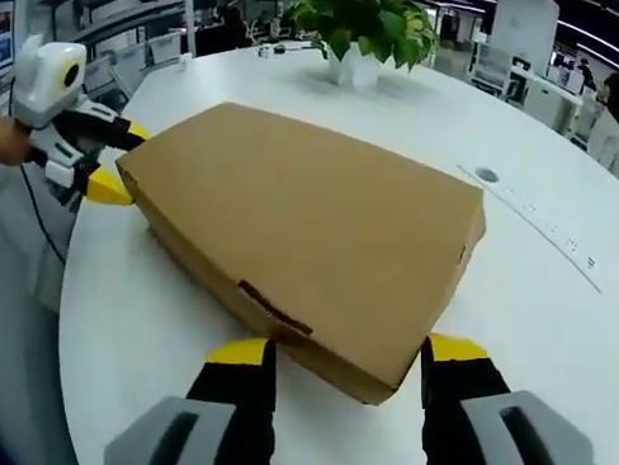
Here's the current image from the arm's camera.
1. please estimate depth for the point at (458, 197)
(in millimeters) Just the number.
151
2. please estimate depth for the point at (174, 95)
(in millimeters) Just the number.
675
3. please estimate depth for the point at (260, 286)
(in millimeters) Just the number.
115
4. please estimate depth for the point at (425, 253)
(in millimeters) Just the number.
122
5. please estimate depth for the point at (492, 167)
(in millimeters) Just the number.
351
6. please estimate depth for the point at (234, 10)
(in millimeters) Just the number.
3608
